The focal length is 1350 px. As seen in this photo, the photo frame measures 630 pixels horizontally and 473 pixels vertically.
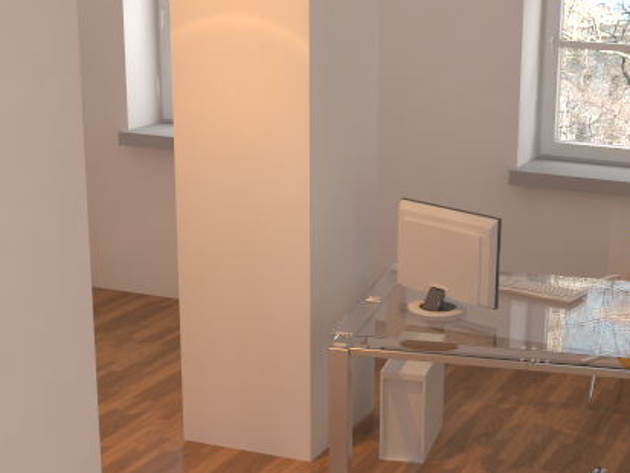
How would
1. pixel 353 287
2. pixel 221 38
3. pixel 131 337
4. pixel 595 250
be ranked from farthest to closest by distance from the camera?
pixel 131 337 > pixel 595 250 > pixel 353 287 > pixel 221 38

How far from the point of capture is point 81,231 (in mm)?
4213

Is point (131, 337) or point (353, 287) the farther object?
point (131, 337)

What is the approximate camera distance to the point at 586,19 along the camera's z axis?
8.99 metres

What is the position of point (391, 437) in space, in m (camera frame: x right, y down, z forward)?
(0.33, 0.88, 5.91)

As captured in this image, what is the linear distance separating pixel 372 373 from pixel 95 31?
2.95m

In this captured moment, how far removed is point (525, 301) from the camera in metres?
5.67

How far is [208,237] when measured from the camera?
5881 mm

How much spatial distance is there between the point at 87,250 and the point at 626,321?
7.49 ft

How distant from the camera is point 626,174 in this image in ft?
23.2

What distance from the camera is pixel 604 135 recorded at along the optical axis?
911 cm

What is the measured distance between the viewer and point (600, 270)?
7142mm

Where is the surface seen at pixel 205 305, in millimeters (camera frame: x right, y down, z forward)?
(-471, 304, 5966)

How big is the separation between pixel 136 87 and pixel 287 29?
2.92 metres

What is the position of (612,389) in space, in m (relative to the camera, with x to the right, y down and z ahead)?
(1.51, 0.78, 6.75)

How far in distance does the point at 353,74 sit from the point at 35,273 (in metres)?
2.25

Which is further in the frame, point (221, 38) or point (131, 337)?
point (131, 337)

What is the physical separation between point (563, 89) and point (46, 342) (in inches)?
228

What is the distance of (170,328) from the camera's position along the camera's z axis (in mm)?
7772

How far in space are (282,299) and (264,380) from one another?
0.39 m

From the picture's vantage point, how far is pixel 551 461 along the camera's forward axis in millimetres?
5873

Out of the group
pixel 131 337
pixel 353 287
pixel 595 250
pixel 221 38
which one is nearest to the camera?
pixel 221 38
